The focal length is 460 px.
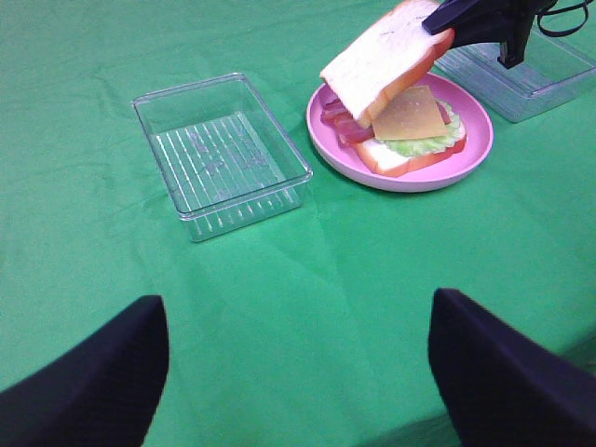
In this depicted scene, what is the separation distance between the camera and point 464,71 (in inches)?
24.76

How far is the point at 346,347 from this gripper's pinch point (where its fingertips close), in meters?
0.27

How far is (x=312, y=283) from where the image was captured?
0.41 meters

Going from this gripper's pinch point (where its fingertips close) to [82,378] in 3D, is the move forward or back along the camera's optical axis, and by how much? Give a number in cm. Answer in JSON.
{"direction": "back", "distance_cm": 4.2}

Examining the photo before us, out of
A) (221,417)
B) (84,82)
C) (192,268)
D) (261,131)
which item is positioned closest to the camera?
(221,417)

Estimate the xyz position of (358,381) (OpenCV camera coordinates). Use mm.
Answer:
(49, 139, 359)

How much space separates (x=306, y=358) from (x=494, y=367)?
0.30m

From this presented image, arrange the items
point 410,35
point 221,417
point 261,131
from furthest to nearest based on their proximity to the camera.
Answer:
point 261,131, point 410,35, point 221,417

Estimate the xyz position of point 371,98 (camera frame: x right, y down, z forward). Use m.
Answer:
(0.073, -0.103, 0.450)

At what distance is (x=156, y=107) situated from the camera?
1.740 ft

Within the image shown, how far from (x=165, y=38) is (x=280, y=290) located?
0.47 metres

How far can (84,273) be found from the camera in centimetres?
41.8

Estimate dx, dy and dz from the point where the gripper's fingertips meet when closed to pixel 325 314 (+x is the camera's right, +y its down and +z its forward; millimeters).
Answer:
(25, 64, 275)

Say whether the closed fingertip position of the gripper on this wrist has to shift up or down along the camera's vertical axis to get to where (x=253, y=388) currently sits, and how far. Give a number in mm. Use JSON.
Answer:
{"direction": "down", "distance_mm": 110}

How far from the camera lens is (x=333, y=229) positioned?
1.500ft

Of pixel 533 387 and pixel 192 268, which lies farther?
pixel 192 268

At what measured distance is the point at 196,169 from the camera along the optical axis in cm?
50.8

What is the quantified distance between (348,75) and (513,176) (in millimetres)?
217

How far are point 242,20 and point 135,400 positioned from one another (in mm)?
721

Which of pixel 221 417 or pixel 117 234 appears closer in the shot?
pixel 221 417

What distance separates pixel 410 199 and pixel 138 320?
417 mm

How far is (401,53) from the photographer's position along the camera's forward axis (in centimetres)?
45.0

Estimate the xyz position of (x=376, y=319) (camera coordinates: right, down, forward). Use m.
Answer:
(0.069, 0.100, 0.394)

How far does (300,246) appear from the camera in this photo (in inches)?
17.45

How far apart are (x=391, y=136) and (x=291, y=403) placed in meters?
0.30

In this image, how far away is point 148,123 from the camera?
53.4cm

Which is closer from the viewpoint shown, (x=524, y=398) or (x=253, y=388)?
(x=524, y=398)
